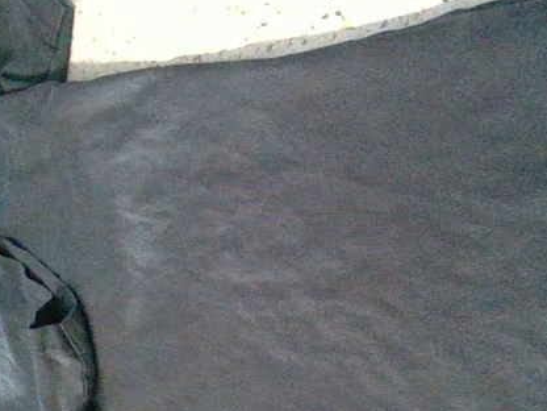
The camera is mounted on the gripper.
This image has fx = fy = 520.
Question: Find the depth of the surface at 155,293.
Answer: approx. 32cm

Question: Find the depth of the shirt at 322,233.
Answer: approx. 24cm

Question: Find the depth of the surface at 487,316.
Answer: approx. 20cm

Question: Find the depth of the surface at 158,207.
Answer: approx. 31cm

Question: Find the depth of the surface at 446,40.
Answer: approx. 20cm

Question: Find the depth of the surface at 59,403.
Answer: approx. 40cm

